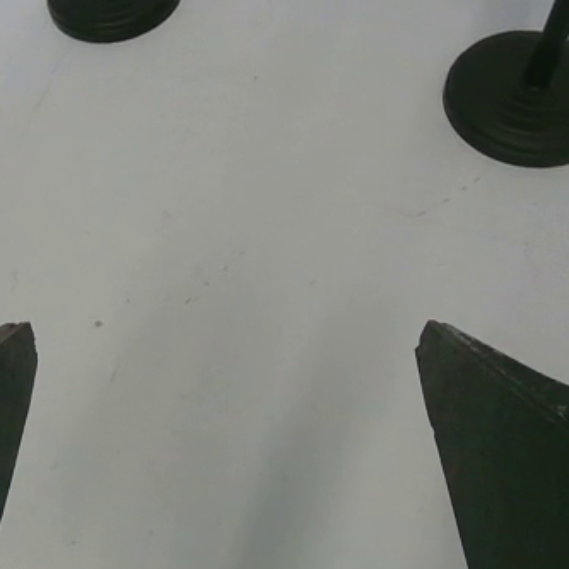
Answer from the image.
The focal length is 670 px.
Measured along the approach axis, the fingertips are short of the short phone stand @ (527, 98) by 28.0 cm.
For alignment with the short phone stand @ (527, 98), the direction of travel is right.
